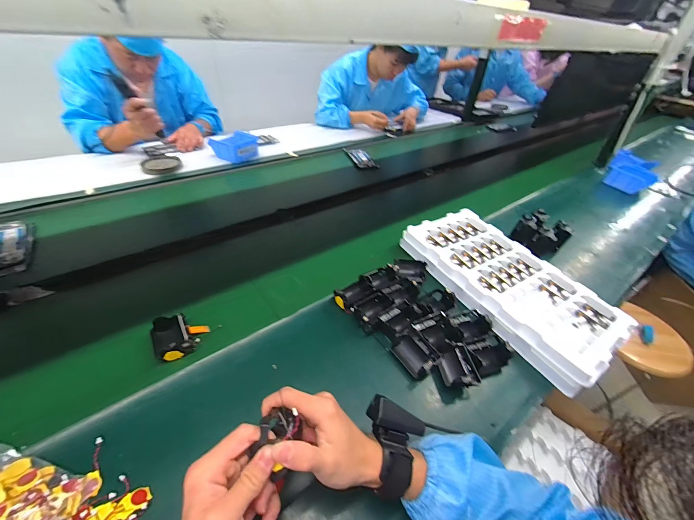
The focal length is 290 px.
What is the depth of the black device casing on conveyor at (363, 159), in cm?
116.3
